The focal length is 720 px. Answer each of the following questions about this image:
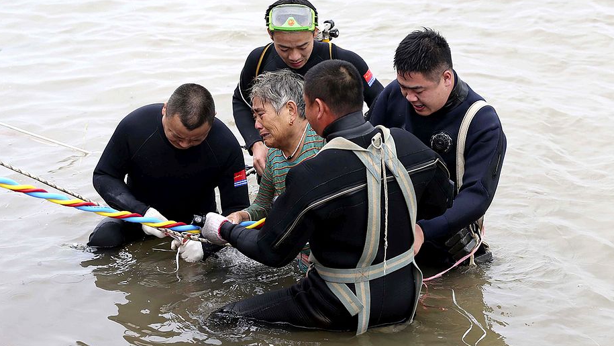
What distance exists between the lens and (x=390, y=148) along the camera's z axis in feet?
10.7

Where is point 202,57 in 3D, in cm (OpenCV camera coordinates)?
(-139, -154, 960)

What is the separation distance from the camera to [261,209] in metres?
4.33

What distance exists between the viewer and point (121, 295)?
14.3 ft

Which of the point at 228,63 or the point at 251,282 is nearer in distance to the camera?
the point at 251,282

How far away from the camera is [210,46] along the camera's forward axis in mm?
10047

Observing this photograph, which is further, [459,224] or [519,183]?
[519,183]

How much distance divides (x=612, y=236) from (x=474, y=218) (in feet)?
5.87

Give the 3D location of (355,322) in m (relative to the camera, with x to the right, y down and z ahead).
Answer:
(0.24, 0.74, 3.58)

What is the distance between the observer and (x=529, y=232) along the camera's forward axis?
211 inches

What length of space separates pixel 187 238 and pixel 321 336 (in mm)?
1032

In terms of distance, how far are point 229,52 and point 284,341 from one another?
662 centimetres

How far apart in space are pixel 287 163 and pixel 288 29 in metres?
1.11

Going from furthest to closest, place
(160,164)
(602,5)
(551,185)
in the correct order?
(602,5), (551,185), (160,164)

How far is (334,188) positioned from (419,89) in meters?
1.06

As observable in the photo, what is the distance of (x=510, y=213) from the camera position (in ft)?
18.6

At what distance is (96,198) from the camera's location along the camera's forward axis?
5.86m

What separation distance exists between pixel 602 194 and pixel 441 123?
2.43m

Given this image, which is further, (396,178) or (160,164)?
(160,164)

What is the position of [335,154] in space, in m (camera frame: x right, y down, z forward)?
(0.13, -0.08, 3.19)

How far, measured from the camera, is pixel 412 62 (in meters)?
3.82

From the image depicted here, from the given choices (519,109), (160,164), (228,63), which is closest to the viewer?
(160,164)

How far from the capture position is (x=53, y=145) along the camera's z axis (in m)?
6.89
